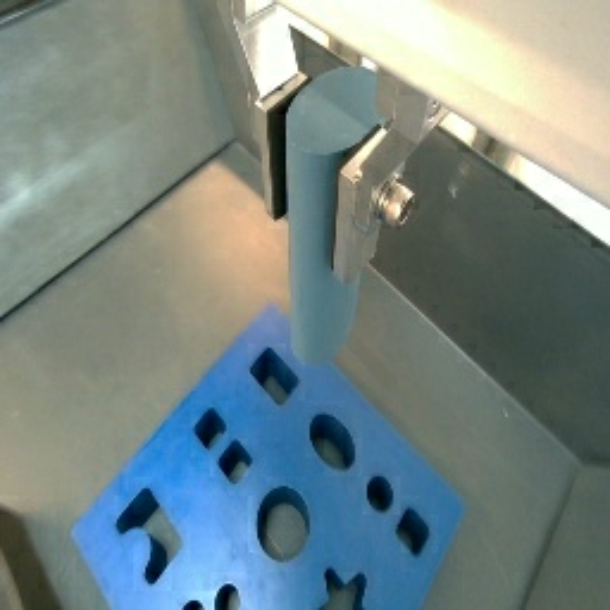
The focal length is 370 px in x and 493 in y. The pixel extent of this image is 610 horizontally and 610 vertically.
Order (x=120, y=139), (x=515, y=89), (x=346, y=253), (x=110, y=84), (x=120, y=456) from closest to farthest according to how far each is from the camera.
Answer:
(x=515, y=89) → (x=346, y=253) → (x=120, y=456) → (x=110, y=84) → (x=120, y=139)

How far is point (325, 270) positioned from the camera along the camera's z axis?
14.7 centimetres

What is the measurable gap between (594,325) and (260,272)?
334mm

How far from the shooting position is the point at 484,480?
365 millimetres

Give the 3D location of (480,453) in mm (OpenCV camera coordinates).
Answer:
(185, 114, 376)

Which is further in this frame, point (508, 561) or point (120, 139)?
point (120, 139)

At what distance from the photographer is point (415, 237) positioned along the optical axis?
0.398 m

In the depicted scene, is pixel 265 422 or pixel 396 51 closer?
pixel 396 51

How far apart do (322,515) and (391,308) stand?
0.702ft

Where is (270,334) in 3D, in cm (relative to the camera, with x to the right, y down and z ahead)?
(-2.7, 2.2, 37.0)

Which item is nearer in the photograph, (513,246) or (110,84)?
(513,246)

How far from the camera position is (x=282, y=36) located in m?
0.125

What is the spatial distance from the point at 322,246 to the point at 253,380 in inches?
8.91

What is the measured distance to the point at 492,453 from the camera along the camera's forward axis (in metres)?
0.376

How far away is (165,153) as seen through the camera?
49.3 centimetres

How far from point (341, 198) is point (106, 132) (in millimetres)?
409

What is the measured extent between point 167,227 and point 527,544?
47.8 cm

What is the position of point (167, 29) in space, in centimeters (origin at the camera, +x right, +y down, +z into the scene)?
(-15.3, -24.2, 43.2)

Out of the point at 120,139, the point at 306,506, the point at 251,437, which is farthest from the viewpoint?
the point at 120,139

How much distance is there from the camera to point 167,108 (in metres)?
0.471

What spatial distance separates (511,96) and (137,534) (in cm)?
32.3

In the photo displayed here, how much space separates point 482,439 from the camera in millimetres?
382

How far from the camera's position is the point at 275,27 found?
0.401 feet
